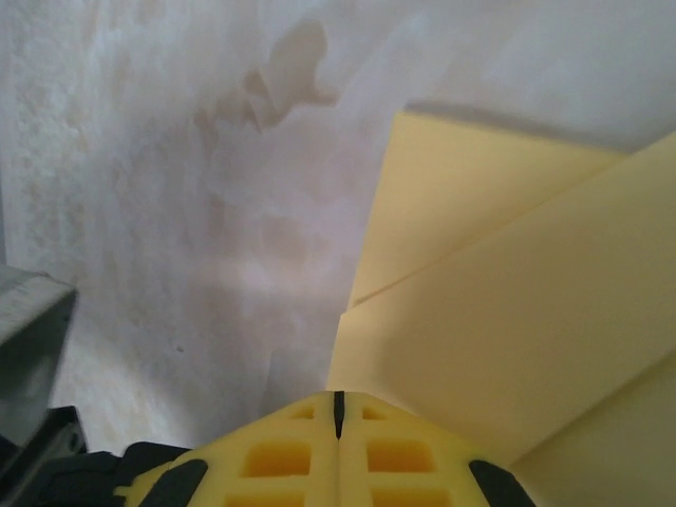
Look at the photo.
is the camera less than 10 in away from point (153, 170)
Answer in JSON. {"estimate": true}
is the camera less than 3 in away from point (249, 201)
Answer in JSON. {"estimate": false}
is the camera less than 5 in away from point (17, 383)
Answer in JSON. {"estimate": true}
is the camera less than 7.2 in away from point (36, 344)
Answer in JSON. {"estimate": true}
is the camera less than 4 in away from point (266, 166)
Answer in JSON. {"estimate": false}
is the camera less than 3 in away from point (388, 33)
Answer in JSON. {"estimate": false}
